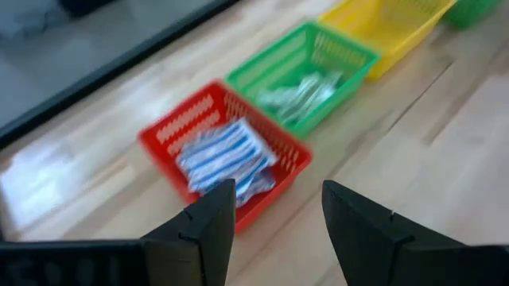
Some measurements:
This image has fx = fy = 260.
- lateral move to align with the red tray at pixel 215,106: 6.2 centimeters to the left
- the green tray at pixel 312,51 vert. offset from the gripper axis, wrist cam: 5.8 centimeters up
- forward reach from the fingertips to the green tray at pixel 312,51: 29.8 centimeters
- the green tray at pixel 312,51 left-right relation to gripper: Right
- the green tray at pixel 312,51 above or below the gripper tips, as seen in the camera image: Above
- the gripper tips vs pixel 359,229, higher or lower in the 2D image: Higher
